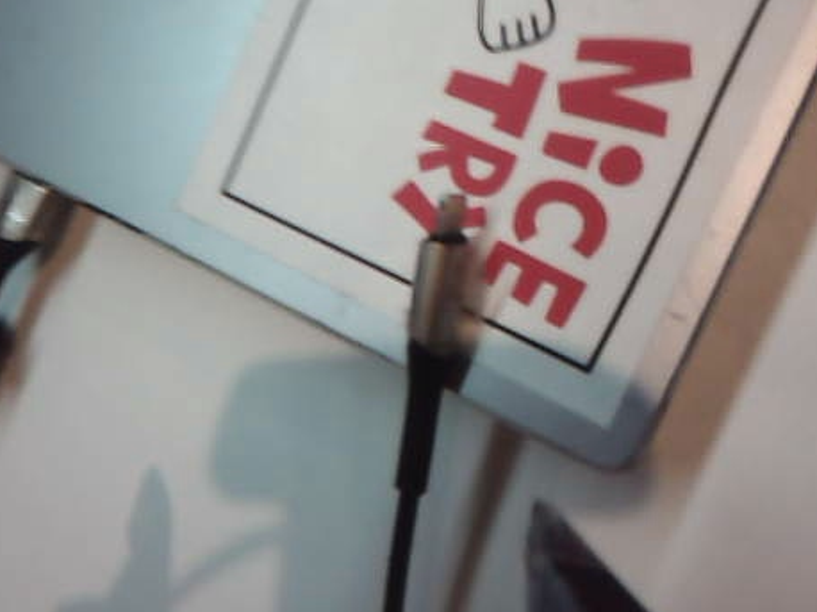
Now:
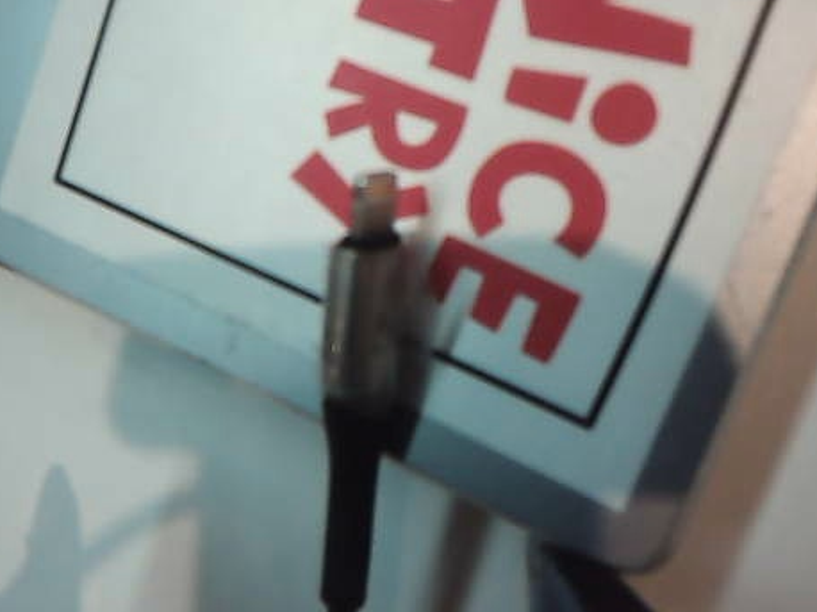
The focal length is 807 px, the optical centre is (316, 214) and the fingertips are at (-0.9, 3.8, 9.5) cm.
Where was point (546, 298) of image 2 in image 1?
[563, 285]
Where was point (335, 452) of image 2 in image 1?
[413, 379]
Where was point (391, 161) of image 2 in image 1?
[462, 189]
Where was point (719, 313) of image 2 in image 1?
[677, 296]
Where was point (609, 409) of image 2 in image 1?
[601, 360]
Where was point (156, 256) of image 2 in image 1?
[291, 248]
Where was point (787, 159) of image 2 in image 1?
[726, 197]
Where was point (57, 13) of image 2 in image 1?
[232, 80]
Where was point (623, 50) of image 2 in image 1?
[622, 124]
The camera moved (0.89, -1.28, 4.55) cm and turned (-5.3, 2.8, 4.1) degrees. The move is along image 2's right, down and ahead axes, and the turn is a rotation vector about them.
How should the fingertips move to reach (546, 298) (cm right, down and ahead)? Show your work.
Same point in image 1: (563, 285)
Lens distortion: small
With the camera's turn undone = (563, 285) rotated by (5.3, -2.8, -4.1) degrees = (522, 194)
Parallax in y = 194 - 298 = -104 px
Pixels from centre = 194 - 214 = -20 px
Depth = (focal length × move down - pixels from centre × move ahead) / parallax = (807 × (-1.28) - (-20) × 4.55) / (-104) = (-1032.96 - (-91)) / (-104) = -941.96 / (-104) = 9.1 cm
Right of the camera = (x - centre x) × depth / focal length = (546 - 316) × 9.1 / 807 = 2.6 cm
Down from the camera = (y - centre y) × depth / focal length = (298 - 214) × 9.1 / 807 = 0.9 cm
From the fingertips = (right, down, depth) - fingertips = (2.6, 0.9, 9.1) - (-0.9, 3.8, 9.5) = (3.5, -2.9, -0.4) cm
Between the fingers? no
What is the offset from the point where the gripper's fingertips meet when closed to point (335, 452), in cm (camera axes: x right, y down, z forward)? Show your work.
Same point in image 1: (413, 379)
Lens distortion: small
With the camera's turn undone = (413, 379) rotated by (5.3, -2.8, -4.1) degrees = (381, 296)
Parallax in y = 296 - 452 = -156 px
Pixels from centre = 296 - 214 = 82 px
Depth = (focal length × move down - pixels from centre × move ahead) / parallax = (807 × (-1.28) - 82 × 4.55) / (-156) = (-1032.96 - 373.1) / (-156) = -1406.06 / (-156) = 9.0 cm
Right of the camera = (x - centre x) × depth / focal length = (335 - 316) × 9.0 / 807 = 0.2 cm
Down from the camera = (y - centre y) × depth / focal length = (452 - 214) × 9.0 / 807 = 2.7 cm
From the fingertips = (right, down, depth) - fingertips = (0.2, 2.7, 9.0) - (-0.9, 3.8, 9.5) = (1.1, -1.1, -0.5) cm
Between the fingers? maybe
